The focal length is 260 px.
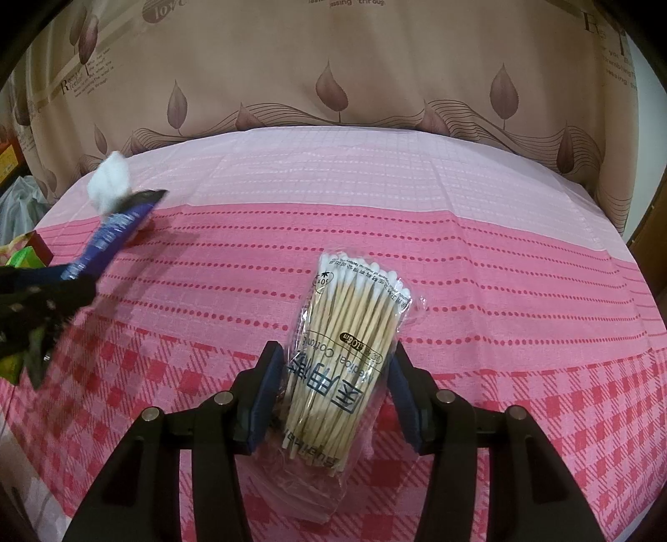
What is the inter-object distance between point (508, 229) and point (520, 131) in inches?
10.45

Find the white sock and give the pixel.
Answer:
(109,186)

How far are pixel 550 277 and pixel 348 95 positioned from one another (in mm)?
324

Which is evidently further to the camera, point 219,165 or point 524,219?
point 219,165

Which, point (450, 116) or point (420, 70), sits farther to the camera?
point (450, 116)

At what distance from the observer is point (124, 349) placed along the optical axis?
0.399ft

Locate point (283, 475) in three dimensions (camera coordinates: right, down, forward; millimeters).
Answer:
(-21, 82, 85)

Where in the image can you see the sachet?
(113, 229)

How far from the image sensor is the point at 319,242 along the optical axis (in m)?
0.174

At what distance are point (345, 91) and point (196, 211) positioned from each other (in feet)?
0.827

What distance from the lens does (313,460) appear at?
0.081 m

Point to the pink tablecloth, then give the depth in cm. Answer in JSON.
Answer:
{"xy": [459, 250], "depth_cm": 16.6}

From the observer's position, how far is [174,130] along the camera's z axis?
0.329 m

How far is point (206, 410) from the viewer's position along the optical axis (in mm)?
66

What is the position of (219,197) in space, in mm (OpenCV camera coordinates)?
(-108, -81, 219)

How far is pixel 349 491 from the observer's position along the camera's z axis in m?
0.081

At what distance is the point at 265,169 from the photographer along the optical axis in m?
0.248

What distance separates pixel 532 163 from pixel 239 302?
1.508 ft

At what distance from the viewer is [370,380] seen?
96 millimetres

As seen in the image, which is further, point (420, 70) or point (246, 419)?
point (420, 70)
